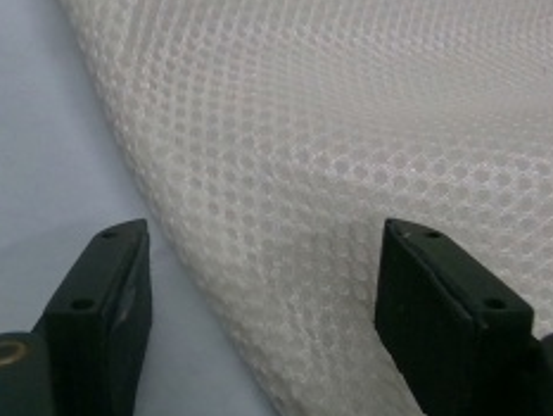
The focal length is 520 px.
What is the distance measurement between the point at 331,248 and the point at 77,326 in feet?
0.198

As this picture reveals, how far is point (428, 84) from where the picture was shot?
6.83 inches

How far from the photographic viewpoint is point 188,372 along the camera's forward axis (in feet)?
0.352

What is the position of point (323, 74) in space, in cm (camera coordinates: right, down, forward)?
(1.4, -4.0, 15.8)

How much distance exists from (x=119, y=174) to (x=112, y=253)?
0.044 meters

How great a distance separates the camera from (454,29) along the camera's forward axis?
197 millimetres

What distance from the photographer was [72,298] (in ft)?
0.228

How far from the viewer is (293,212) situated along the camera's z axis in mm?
113

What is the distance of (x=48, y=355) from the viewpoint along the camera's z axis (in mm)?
63

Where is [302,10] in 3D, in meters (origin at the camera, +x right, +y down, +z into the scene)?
(0.008, -0.062, 0.167)

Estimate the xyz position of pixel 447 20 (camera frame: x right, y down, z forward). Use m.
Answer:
(0.061, -0.068, 0.197)

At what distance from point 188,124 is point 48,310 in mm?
77

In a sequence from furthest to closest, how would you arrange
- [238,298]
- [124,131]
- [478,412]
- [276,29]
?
1. [276,29]
2. [124,131]
3. [238,298]
4. [478,412]

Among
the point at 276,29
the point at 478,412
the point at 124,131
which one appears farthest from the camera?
the point at 276,29

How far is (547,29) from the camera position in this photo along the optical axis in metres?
0.215

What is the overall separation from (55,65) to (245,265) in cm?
7.6

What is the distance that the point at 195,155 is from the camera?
0.131 metres

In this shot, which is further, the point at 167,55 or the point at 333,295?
the point at 167,55

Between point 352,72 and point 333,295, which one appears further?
point 352,72

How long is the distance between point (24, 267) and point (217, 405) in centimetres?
5.3

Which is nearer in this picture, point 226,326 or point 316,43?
point 226,326

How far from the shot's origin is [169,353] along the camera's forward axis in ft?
0.353
